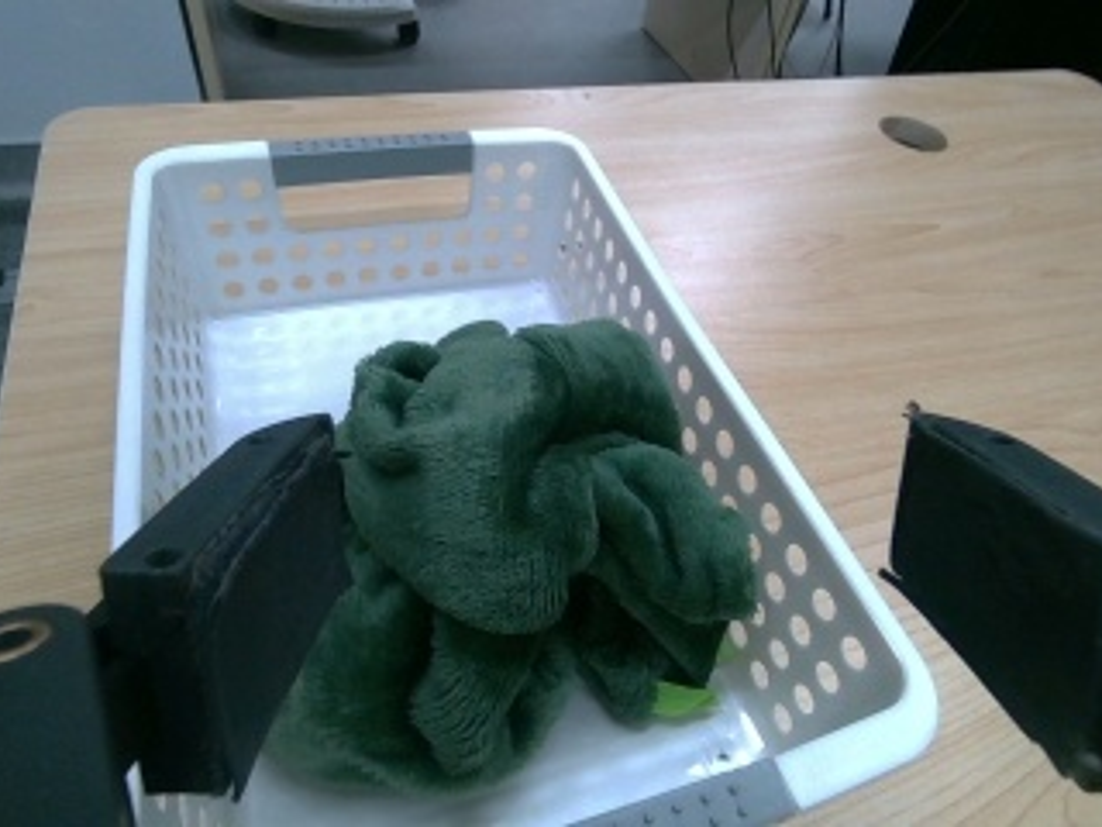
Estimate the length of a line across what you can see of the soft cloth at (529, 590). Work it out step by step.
True size ≈ 12.3 cm
Opposite edges: (486, 781), (590, 321)
Size in the image = √((590 - 486)² + (781 - 321)²) = 472 px
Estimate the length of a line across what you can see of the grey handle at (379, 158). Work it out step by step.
True size ≈ 7.8 cm
Opposite edges: (274, 164), (473, 153)
Size in the image = √((473 - 274)² + (164 - 153)²) = 199 px
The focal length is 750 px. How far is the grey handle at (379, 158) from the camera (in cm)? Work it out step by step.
Distance = focal length · true size / size in the image = 750 · 7.8 / 199 = 29.4 cm
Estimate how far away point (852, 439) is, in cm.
31.9
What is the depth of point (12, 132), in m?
1.220
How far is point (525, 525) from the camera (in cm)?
16.2
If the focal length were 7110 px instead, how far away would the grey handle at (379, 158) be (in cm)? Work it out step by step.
Distance = focal length · true size / size in the image = 7110 · 7.8 / 199 = 278.7 cm
